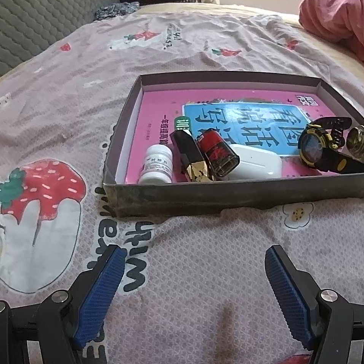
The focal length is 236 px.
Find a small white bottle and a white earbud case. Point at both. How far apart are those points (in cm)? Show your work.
Small white bottle: at (156, 165), depth ≈ 18.7 cm
White earbud case: at (258, 162), depth ≈ 19.9 cm
Offset across the image ≈ 8.6 cm
Depth offset = 19.9 − 18.7 = 1.2 cm
Distance = √(offset across the image² + depth offset²) = √(8.6² + 1.2²) = 8.7 cm
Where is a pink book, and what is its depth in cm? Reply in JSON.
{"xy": [162, 108], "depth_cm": 30.0}
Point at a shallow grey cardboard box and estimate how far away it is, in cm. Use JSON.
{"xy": [250, 192], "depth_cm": 18.0}
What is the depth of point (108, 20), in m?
0.738
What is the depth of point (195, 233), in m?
0.182
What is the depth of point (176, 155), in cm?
23.1
